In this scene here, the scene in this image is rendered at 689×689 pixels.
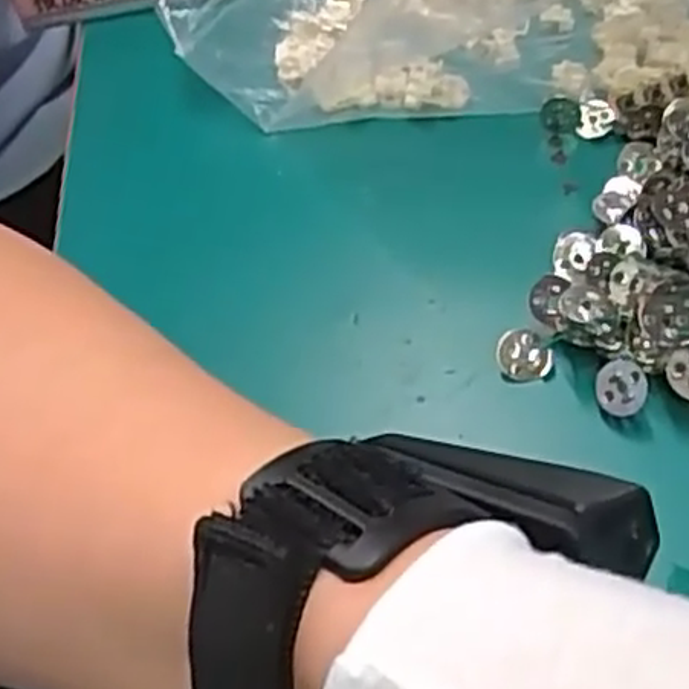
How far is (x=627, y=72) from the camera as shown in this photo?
35.7 cm

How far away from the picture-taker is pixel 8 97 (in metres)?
0.618

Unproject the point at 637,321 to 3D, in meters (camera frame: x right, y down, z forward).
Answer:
(0.082, -0.006, 0.274)

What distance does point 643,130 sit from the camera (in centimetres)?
33.8

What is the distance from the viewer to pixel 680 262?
11.49 inches

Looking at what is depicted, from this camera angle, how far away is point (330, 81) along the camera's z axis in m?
0.380

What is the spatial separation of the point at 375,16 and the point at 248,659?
285 millimetres

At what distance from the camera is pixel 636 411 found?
27.7 centimetres

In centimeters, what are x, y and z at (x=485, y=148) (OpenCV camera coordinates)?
(5.1, -7.1, 35.6)

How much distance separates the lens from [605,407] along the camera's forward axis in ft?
0.917

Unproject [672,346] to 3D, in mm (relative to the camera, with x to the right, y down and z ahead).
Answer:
(91, 1, 271)

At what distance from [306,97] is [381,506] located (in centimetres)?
23.3

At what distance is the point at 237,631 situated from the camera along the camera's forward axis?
0.591 feet

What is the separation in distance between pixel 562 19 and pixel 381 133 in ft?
0.329

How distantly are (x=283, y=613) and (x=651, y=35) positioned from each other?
0.284 m

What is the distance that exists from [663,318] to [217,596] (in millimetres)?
149

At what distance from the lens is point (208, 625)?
0.185 m
